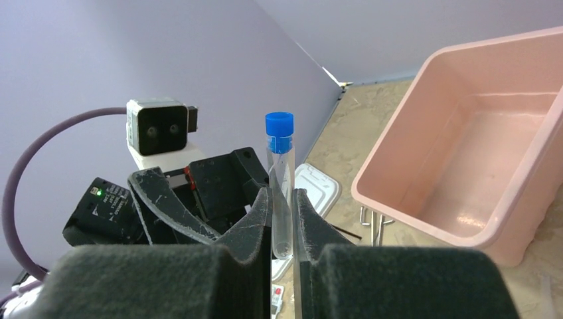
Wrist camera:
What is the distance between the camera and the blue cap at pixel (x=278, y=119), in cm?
12.7 centimetres

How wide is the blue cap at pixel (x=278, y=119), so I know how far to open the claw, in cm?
1.2 centimetres

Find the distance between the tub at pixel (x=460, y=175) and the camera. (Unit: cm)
48.3 centimetres

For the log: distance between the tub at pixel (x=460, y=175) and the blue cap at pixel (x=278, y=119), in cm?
46.5 centimetres

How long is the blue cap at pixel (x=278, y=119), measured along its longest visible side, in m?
0.019 metres

